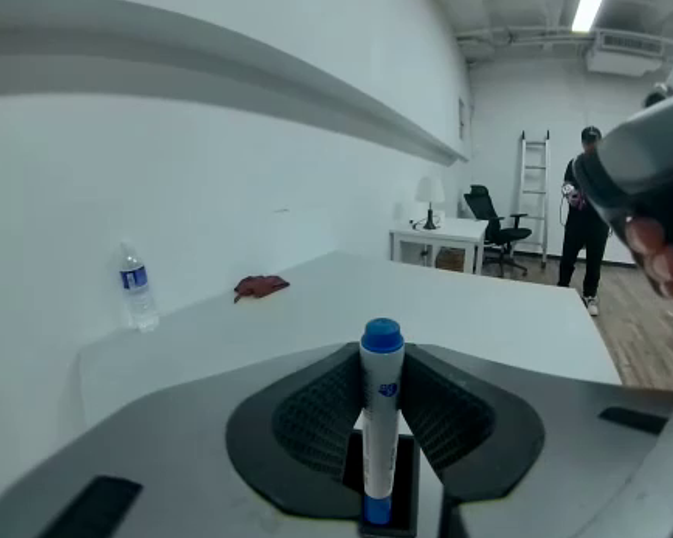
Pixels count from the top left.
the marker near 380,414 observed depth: 10.4 centimetres
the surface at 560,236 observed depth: 222.7 centimetres
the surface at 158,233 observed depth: 48.8 centimetres
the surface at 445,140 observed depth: 166.7 centimetres
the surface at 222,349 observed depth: 44.6 centimetres
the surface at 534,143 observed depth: 205.0 centimetres
